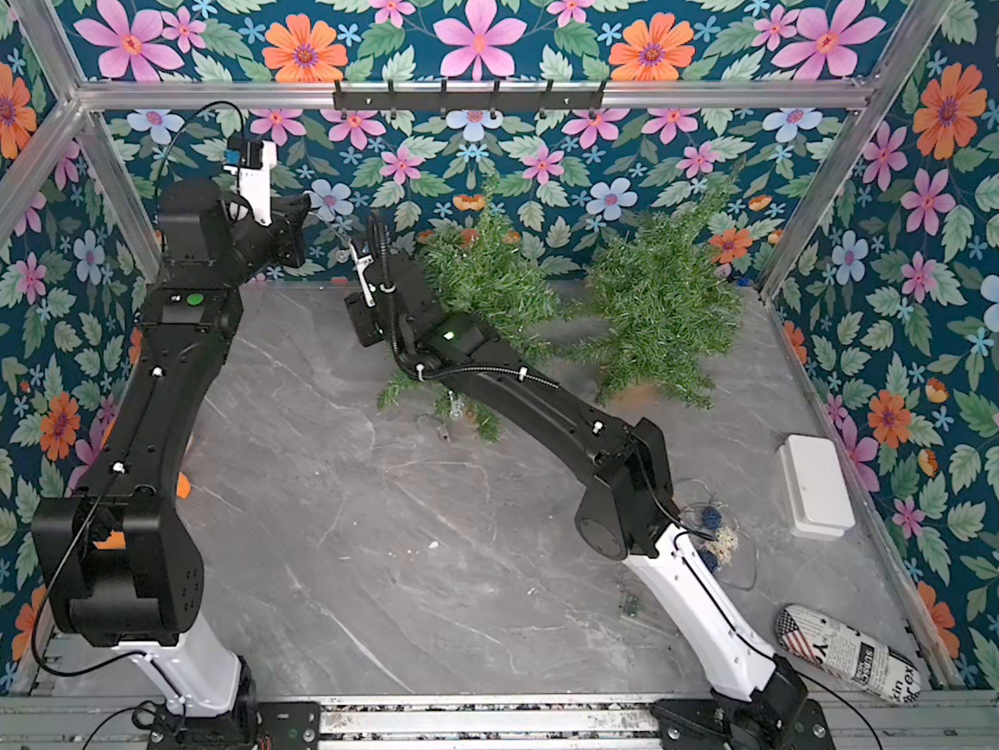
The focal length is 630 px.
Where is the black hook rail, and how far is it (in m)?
(345, 101), 0.933 m
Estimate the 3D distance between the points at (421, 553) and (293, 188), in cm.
64.1
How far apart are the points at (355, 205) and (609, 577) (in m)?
0.73
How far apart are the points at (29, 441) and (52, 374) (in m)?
0.10
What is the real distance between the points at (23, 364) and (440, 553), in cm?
63.6
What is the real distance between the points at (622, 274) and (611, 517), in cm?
42.6
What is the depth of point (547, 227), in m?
1.17
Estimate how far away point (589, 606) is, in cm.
85.5
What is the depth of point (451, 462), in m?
0.99
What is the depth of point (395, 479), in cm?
97.2
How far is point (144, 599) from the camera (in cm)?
45.9
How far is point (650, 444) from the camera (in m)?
0.62
